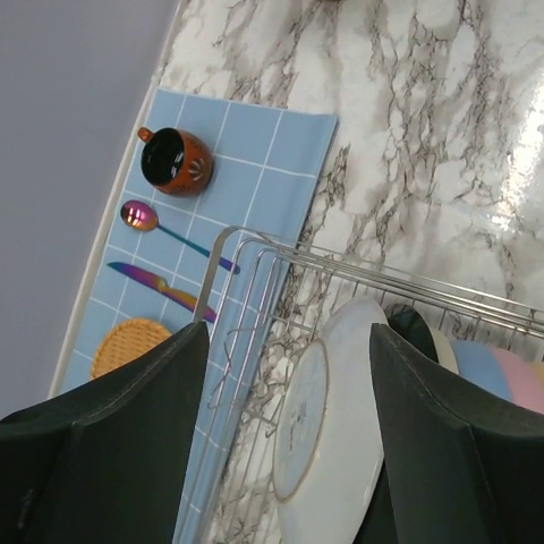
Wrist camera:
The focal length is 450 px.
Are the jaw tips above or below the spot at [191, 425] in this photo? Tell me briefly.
In the photo, the jaw tips are above the spot at [191, 425].
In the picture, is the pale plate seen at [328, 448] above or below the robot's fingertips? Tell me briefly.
The pale plate seen at [328, 448] appears below the robot's fingertips in the picture.
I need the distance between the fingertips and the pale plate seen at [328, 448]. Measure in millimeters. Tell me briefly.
Roughly 167 mm.
